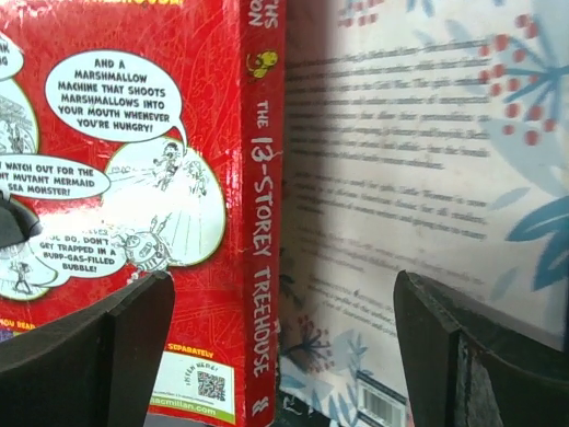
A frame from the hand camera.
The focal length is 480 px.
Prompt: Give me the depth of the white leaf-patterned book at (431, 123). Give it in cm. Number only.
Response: 13.2

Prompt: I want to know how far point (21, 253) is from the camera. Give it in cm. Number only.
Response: 18.1

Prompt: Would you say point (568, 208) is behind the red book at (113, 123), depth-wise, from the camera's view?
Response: no

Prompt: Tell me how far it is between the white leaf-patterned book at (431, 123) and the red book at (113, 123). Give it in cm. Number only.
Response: 9.8

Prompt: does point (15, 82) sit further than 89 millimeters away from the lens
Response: yes

